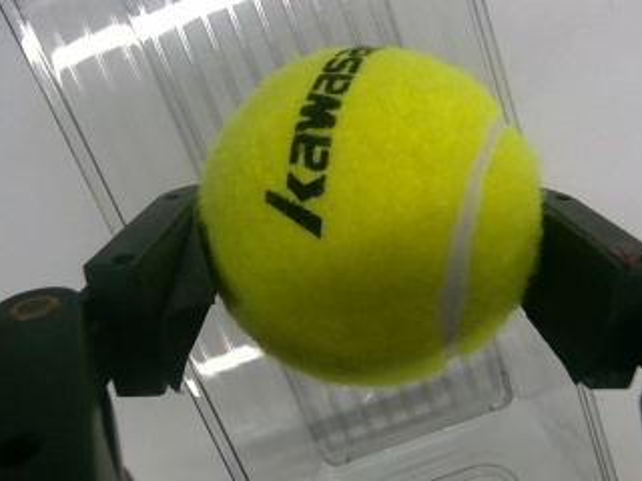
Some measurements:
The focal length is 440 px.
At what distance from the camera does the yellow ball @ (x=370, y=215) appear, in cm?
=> 7.0
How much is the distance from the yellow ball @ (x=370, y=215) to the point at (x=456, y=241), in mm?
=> 15
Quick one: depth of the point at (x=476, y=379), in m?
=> 0.191
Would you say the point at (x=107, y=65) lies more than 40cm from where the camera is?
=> Nope
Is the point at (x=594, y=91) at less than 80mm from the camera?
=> Nope
